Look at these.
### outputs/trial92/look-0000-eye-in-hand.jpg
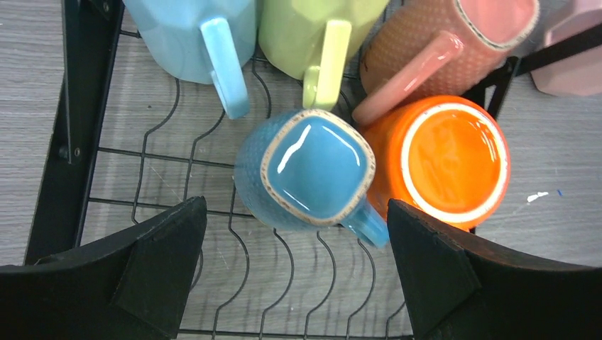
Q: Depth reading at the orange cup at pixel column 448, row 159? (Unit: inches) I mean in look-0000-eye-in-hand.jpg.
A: The camera is 7 in from the orange cup at pixel column 448, row 159.
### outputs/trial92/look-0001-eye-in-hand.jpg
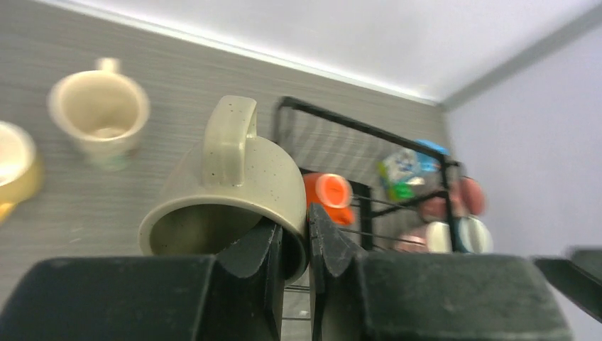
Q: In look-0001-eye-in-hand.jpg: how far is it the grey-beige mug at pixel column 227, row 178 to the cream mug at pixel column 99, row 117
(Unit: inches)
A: It's about 17 in.
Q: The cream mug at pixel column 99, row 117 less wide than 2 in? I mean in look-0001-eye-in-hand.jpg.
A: No
